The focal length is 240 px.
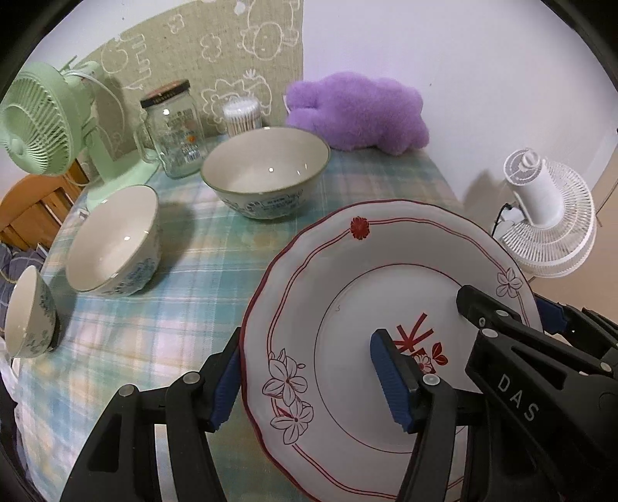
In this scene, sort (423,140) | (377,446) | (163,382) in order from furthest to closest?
1. (423,140)
2. (163,382)
3. (377,446)

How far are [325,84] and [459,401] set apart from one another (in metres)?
0.39

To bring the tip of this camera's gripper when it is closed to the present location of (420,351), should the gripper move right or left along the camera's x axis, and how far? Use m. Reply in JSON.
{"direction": "right", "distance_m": 0.064}

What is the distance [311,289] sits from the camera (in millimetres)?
124

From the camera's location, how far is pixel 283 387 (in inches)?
3.78

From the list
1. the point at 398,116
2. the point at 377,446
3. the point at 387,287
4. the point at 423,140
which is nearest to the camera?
the point at 377,446

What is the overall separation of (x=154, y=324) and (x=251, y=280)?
4.25 inches

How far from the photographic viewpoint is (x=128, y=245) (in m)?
0.20

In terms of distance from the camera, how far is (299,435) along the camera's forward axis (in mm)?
85

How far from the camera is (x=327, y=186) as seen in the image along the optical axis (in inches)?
11.09

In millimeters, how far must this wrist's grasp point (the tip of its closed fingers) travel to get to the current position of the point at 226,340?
93

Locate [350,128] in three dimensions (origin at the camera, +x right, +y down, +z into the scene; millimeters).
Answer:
(56, -200, 292)

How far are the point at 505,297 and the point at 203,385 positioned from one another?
0.562 ft

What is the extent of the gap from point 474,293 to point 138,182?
0.45 metres

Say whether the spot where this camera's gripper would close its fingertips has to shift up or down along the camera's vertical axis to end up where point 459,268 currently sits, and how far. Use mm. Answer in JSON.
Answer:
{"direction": "up", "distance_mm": 35}

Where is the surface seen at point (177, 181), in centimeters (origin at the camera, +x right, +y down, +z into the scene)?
(-20.0, -13.2, 29.8)

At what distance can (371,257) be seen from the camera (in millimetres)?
138

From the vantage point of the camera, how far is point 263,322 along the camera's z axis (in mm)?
105

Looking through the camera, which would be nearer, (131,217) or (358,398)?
(358,398)

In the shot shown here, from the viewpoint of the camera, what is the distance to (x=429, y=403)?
0.213ft

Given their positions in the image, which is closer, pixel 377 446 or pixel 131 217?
pixel 377 446

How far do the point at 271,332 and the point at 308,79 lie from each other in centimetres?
39.4

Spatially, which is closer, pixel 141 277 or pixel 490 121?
pixel 141 277

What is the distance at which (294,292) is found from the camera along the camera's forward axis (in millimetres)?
117

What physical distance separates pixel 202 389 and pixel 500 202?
0.81 metres

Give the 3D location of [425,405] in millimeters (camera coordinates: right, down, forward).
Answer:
(39, 47, 65)

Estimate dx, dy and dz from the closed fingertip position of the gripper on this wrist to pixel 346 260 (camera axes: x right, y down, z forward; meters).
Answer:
(0.020, -0.040, 0.003)
